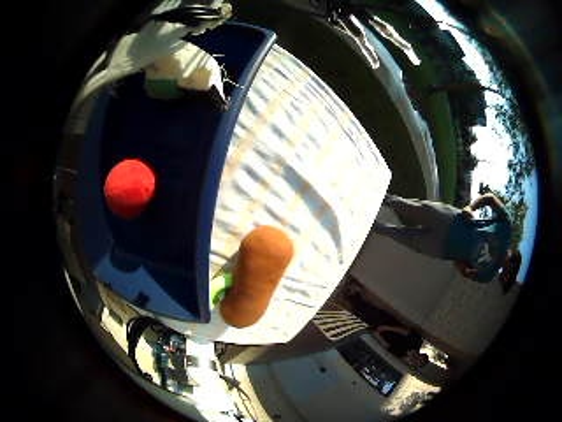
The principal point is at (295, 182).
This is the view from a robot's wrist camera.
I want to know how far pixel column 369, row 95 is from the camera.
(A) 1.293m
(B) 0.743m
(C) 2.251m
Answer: (A)
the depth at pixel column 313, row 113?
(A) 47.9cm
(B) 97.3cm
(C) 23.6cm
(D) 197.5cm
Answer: (C)
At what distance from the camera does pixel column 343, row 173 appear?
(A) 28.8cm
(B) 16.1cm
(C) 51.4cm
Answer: (A)
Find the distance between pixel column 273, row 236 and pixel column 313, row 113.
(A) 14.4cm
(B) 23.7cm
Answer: (B)
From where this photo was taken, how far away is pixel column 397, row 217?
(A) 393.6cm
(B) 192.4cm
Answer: (B)
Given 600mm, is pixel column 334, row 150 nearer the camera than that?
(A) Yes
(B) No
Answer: (A)
